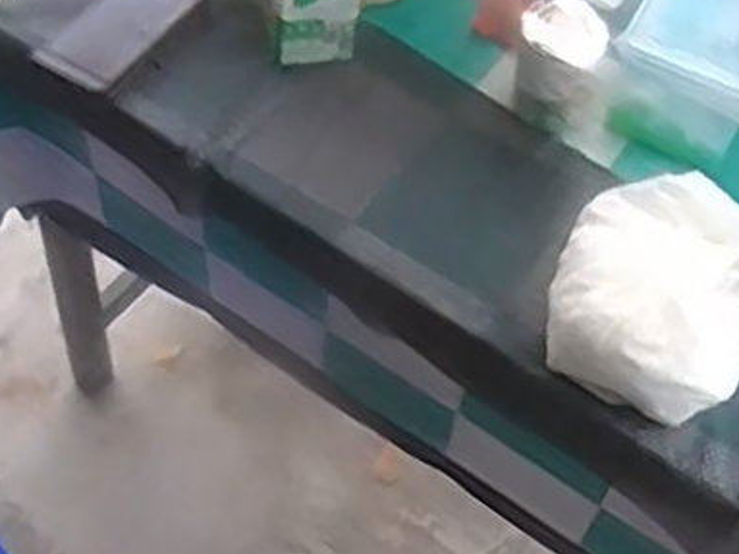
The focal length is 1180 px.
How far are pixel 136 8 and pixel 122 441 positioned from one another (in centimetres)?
71.1

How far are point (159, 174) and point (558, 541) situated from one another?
0.485 meters

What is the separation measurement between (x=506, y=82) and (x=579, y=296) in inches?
10.51

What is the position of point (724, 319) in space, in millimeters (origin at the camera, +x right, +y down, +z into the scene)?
(260, 31, 872)

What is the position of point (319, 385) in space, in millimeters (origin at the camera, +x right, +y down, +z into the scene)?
(-50, 108, 1184)

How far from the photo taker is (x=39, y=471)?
5.002 ft

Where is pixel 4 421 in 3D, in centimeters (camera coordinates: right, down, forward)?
(-47.5, 18.8, 154.3)

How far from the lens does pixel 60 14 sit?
3.394ft

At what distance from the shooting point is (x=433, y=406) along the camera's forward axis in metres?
1.075

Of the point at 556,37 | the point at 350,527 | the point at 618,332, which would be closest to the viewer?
the point at 618,332

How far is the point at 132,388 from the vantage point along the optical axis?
5.245ft

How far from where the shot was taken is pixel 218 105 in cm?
101.1

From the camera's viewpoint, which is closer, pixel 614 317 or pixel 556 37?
pixel 614 317

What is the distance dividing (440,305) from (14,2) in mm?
479

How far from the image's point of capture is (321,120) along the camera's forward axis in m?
1.030

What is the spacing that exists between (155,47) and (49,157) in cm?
19.8

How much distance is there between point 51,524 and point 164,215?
605mm

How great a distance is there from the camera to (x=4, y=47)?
102.7cm

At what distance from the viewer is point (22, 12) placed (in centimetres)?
103.9

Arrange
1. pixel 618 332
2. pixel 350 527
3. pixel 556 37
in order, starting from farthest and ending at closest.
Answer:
pixel 350 527, pixel 556 37, pixel 618 332

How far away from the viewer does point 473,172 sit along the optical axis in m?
1.010

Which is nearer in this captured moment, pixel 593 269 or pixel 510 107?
pixel 593 269

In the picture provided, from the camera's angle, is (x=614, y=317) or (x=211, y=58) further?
(x=211, y=58)
